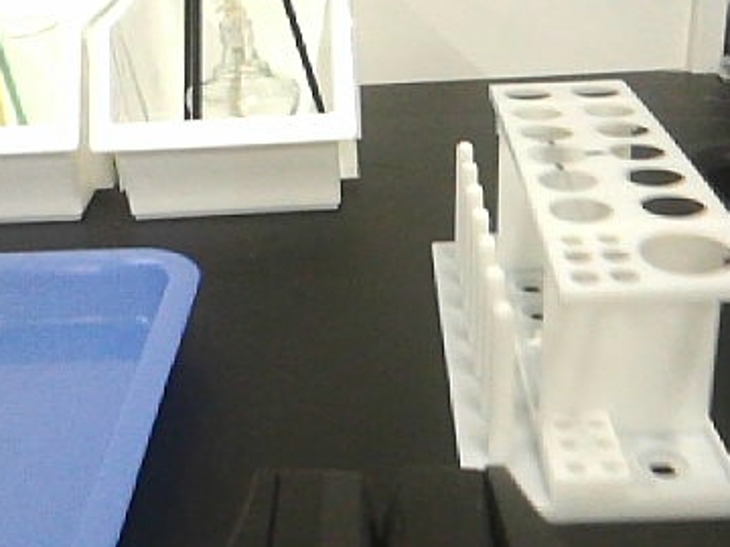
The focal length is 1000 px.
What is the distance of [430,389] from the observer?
44.4 centimetres

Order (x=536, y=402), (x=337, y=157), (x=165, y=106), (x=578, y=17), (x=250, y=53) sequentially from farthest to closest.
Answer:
(x=578, y=17)
(x=165, y=106)
(x=250, y=53)
(x=337, y=157)
(x=536, y=402)

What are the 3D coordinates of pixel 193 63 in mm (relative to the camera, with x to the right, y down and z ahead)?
(-107, -131, 627)

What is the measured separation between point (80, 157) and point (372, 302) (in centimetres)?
21.5

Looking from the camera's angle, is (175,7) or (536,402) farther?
(175,7)

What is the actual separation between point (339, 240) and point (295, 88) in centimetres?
15.4

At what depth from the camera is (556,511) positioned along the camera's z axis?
1.197 ft

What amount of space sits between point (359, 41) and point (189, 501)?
1.812 ft

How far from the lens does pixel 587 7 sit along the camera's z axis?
845mm

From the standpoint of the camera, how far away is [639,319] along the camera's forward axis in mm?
365

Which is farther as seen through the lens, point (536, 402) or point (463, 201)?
point (463, 201)

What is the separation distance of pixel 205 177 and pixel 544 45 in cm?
37.9

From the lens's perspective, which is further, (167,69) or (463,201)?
(167,69)

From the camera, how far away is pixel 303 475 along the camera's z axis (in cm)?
11.1

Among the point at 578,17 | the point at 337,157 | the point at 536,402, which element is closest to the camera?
the point at 536,402

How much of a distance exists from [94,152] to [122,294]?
0.16m

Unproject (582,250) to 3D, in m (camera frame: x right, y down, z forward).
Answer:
(0.076, -0.008, 0.348)

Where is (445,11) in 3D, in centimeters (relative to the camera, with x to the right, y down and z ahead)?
(6.7, -22.2, 84.4)

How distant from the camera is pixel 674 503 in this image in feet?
1.19

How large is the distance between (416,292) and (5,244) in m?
0.26

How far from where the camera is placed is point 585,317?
36.1cm

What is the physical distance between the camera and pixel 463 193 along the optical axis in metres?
0.50

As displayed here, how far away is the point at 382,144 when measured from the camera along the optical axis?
73.1 centimetres
